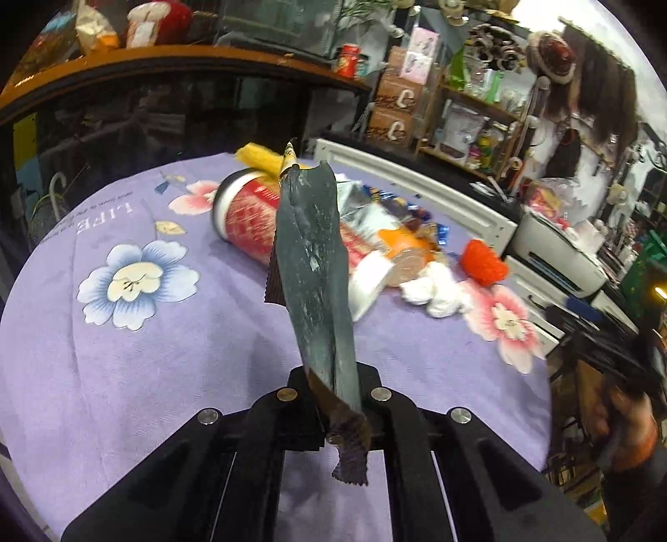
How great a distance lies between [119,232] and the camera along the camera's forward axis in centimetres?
24.3

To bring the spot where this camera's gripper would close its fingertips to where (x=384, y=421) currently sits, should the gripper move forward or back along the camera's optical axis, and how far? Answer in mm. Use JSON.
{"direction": "back", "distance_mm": 63}

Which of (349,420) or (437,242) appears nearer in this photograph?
(349,420)

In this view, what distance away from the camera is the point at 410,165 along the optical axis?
0.786m

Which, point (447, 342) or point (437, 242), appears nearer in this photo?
point (447, 342)

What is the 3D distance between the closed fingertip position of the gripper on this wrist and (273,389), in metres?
0.066

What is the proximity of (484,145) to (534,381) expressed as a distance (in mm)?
983

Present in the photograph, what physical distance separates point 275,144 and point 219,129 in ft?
1.245

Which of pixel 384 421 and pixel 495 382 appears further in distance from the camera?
pixel 495 382

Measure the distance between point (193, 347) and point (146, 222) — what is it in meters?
0.220

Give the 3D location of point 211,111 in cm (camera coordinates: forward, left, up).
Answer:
(125.1, 79.3, 108.8)

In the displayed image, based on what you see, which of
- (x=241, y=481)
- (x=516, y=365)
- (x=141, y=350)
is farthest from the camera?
(x=516, y=365)

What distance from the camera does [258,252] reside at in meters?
0.220

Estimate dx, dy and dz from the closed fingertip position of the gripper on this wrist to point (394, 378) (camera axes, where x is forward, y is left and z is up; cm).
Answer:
(5.7, -4.8, -4.3)

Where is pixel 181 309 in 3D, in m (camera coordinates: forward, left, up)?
(0.191, 0.131, -0.025)

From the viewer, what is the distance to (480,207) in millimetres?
707

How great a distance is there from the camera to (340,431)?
62 mm

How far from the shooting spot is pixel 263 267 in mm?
256

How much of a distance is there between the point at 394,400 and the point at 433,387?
141mm

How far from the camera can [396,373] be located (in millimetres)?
192

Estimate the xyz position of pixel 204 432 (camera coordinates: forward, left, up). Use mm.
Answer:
(56, 36, -43)

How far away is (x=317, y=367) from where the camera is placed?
0.213 ft

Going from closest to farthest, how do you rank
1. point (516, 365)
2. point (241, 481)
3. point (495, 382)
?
point (241, 481), point (495, 382), point (516, 365)

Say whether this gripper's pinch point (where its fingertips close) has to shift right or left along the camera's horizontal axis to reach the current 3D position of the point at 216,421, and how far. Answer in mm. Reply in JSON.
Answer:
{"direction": "left", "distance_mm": 34}

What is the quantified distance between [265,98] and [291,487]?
5.642 feet

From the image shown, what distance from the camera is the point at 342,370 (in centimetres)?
6.6

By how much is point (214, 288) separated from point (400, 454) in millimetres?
214
